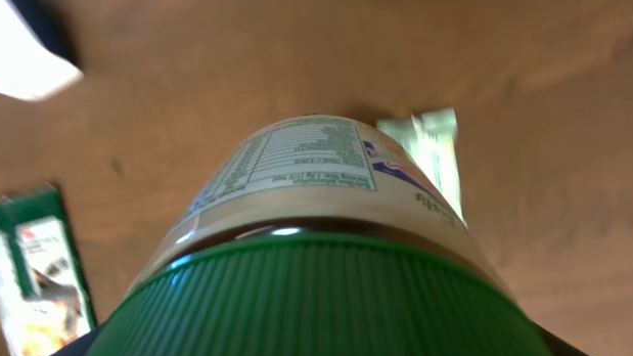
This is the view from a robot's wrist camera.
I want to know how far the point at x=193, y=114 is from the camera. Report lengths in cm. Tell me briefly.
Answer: Estimated at 40 cm.
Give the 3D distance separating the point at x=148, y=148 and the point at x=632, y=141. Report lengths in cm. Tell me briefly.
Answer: About 54 cm.
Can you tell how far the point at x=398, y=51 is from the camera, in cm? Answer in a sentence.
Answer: I'd estimate 37 cm.
